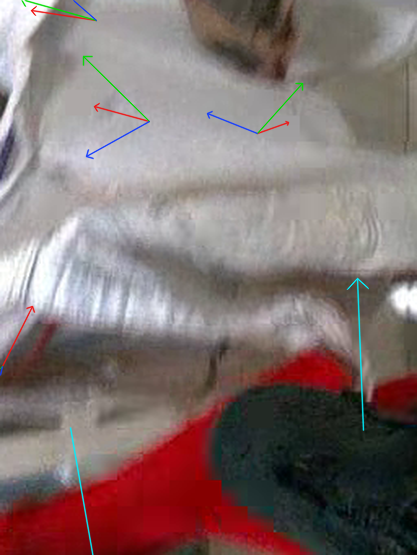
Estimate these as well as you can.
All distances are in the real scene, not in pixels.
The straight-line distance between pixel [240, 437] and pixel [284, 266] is 0.37 metres.
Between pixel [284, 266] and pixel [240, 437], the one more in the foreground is pixel [240, 437].
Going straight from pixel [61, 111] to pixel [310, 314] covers 0.22 metres.
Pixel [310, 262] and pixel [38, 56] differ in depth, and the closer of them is pixel [38, 56].
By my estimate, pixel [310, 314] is 0.45 metres from the camera.
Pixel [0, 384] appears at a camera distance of 0.48 metres.
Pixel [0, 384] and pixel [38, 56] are 0.24 metres apart.
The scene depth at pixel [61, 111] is 0.42 metres.
